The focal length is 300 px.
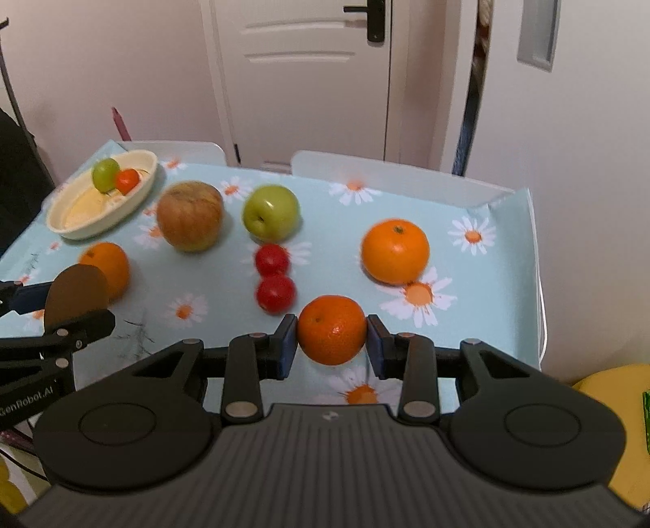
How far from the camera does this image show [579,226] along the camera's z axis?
34.6 cm

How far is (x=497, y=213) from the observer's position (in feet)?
0.950

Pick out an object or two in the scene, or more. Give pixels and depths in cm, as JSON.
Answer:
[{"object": "small orange mandarin", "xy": [331, 328], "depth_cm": 12.3}, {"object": "light blue daisy cloth", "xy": [488, 260], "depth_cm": 26.7}]

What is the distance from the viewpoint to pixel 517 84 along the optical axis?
26.3 cm

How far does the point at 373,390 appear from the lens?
0.627ft

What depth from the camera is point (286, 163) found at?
1.449m

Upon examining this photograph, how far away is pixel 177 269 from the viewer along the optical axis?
27.4 centimetres

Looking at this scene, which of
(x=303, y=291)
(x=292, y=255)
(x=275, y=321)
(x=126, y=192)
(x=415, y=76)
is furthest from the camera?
(x=415, y=76)

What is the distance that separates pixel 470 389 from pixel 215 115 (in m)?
1.556

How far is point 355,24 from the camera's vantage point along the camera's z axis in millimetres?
886

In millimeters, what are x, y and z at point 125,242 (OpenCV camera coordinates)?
(-243, -8, 304)

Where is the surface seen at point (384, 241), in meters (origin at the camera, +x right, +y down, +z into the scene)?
(0.044, -0.006, 0.238)

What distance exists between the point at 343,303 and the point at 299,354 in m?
0.101

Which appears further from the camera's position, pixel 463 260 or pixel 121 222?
pixel 121 222

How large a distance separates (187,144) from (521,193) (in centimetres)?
43.8

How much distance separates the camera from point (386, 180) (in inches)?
13.19

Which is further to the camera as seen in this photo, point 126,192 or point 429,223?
point 126,192

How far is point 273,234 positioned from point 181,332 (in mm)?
120
